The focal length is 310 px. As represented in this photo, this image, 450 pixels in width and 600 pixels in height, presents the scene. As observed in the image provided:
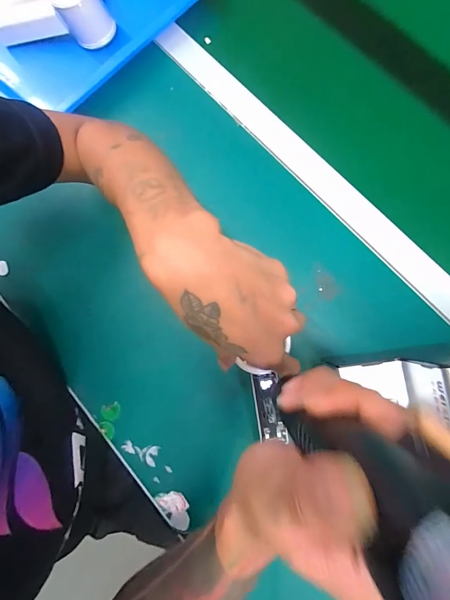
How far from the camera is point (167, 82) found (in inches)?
15.54

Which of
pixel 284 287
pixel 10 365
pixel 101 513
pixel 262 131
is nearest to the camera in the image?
pixel 284 287

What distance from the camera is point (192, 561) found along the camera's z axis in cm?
22.6

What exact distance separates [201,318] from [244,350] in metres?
0.04

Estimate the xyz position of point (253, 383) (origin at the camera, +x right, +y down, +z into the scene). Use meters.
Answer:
(0.030, 0.073, 0.305)

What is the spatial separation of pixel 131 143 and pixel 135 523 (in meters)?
0.47

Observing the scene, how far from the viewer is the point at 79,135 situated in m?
0.29

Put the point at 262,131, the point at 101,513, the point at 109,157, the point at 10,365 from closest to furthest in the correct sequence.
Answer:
the point at 109,157, the point at 10,365, the point at 262,131, the point at 101,513

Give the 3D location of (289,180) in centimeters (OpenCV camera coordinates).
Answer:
(8.3, -15.3, 36.9)

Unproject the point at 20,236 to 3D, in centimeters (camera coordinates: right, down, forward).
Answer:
(-23.8, -8.2, 39.6)

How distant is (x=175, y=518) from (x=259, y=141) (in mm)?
422

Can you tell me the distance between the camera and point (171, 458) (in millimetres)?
352

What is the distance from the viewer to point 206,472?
0.35 meters

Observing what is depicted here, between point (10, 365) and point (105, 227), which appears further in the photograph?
point (105, 227)

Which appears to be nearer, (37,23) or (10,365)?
(10,365)

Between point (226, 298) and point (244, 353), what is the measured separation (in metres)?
0.04

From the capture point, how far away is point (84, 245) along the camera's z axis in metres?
0.40

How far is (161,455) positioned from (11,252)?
0.940 feet

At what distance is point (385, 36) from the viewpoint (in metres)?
0.39

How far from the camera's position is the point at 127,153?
10.17 inches

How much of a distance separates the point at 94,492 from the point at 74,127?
469 mm

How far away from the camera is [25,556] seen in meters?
0.28

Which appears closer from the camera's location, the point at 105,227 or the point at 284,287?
the point at 284,287
